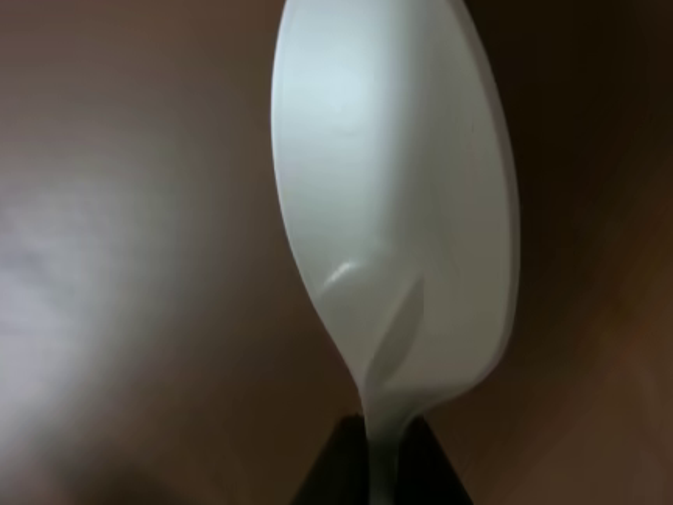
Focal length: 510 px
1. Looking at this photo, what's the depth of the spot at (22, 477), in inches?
It's 8.2 in away.
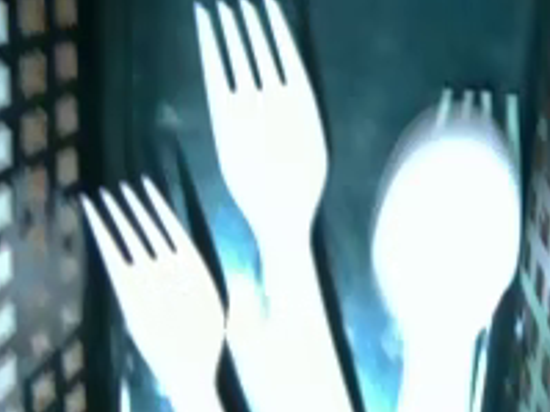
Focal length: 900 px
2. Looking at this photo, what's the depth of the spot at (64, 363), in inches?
It's 8.8 in away.
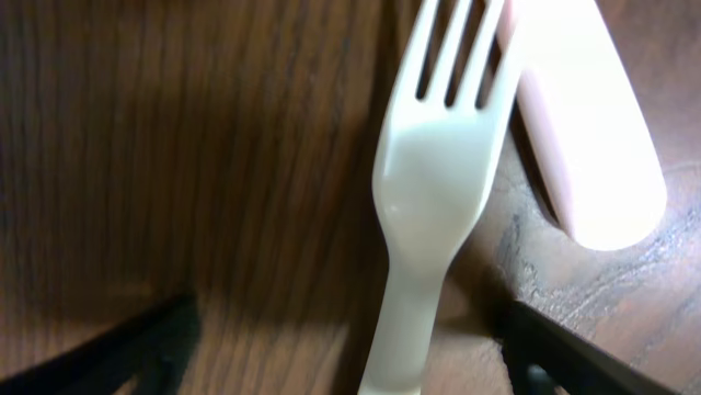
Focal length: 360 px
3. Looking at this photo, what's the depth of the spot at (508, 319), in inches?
It's 3.4 in away.
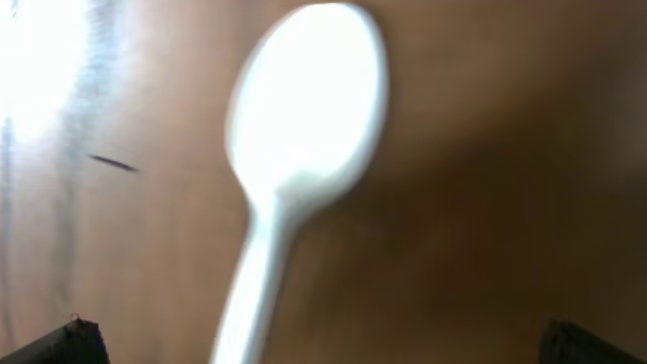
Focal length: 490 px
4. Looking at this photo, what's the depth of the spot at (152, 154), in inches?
It's 5.9 in away.
